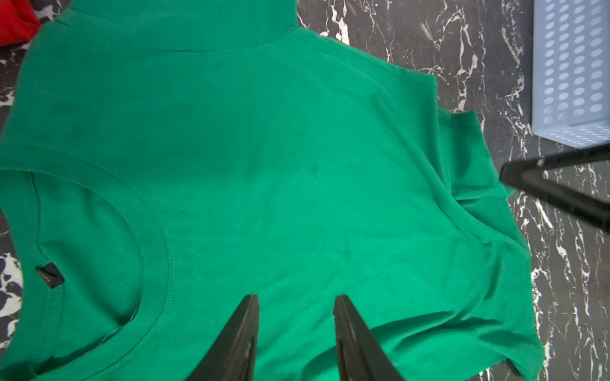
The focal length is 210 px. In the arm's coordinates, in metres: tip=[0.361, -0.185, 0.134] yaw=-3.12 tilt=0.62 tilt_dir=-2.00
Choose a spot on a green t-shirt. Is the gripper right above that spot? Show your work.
Green t-shirt: pixel (225, 159)
Where the gripper would land: (262, 251)
Gap right in the image ≈ -0.036 m
Gap up in the image ≈ 0.083 m
Image right, in the arm's axes = (cos(yaw), sin(yaw)) = (cos(-3.12), sin(-3.12)) = (-1.000, -0.022)
Image up, in the arm's axes = (-sin(yaw), cos(yaw)) = (0.022, -1.000)
Move = gap right * image right + gap up * image up = -0.036 * (-1.000, -0.022) + 0.083 * (0.022, -1.000) = (0.038, -0.082) m
Goal = tip + move = (0.361, -0.185) + (0.038, -0.082) = (0.399, -0.267) m
Distance to move = sqrt(0.038^2 + (-0.082)^2) = 0.090 m
Lined up (within 0.02 m)? 0.090 >= 0.02, so no
